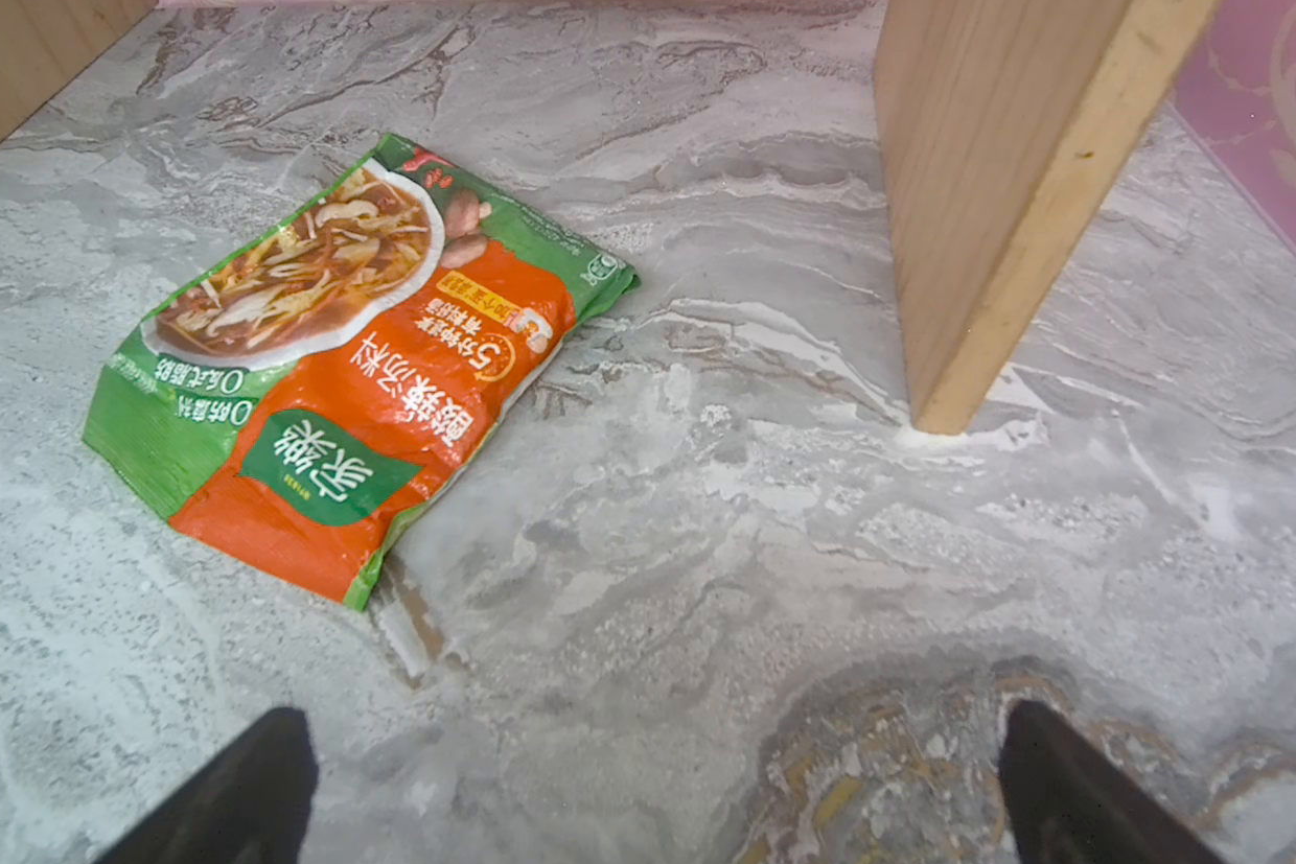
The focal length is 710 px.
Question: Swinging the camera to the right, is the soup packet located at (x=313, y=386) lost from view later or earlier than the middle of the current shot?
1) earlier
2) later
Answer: 1) earlier

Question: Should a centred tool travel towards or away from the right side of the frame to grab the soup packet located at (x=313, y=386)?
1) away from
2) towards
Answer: 1) away from

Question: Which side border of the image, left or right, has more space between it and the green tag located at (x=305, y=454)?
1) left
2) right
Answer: 2) right

